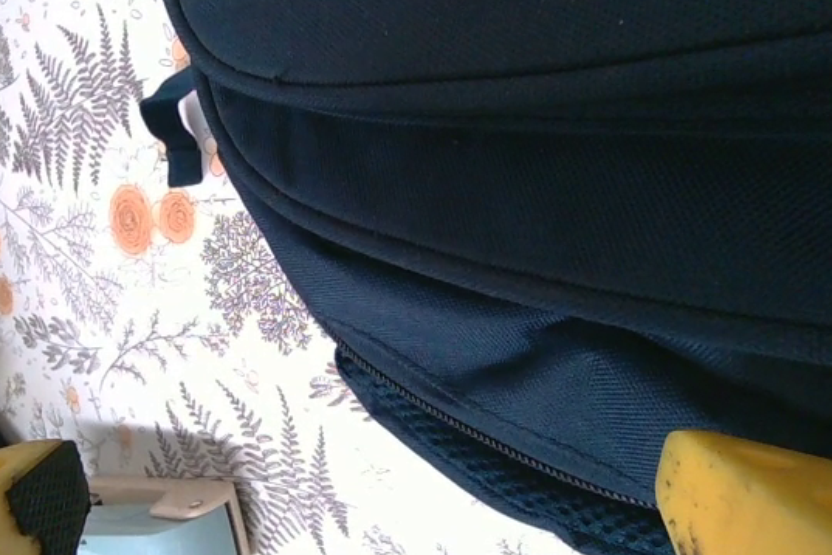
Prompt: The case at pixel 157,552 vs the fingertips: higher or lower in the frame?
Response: lower

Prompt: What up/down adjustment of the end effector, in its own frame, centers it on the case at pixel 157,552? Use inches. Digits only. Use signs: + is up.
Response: -6.7

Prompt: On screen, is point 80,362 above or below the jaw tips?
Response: above

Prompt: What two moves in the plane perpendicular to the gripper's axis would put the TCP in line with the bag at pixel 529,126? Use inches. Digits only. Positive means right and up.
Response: +1.1, +1.8

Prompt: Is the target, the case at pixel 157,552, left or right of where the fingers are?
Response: left

